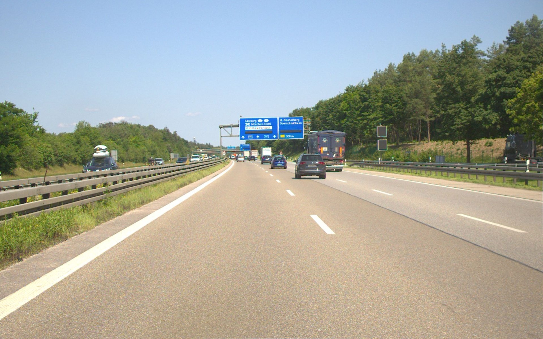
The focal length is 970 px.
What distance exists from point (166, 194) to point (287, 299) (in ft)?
76.7

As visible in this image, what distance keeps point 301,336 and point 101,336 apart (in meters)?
1.66

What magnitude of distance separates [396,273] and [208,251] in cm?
364

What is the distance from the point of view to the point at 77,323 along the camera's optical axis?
8.59 metres

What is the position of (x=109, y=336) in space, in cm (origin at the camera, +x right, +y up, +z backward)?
(-132, -139, -796)

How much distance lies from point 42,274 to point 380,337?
5537 mm

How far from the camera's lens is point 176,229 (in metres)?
19.0

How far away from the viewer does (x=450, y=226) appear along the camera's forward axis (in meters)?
20.0

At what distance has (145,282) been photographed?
445 inches

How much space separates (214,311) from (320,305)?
1075mm

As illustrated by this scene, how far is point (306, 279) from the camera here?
11662mm

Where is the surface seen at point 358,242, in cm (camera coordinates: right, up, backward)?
(151, -129, -1647)

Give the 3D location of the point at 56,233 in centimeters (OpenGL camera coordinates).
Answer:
(-359, -114, -1634)

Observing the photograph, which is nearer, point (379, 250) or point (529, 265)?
point (529, 265)

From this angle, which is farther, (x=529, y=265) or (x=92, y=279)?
(x=529, y=265)

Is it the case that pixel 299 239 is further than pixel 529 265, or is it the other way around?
pixel 299 239

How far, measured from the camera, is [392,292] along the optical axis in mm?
10535

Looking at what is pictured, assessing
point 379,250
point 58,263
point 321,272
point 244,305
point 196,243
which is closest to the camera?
point 244,305

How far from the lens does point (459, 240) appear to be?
16.8 m

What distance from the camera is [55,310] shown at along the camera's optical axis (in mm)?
9281

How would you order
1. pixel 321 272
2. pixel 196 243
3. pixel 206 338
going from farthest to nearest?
pixel 196 243 > pixel 321 272 > pixel 206 338

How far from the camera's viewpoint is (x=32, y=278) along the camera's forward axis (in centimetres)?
1161

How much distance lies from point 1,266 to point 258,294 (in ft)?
12.3
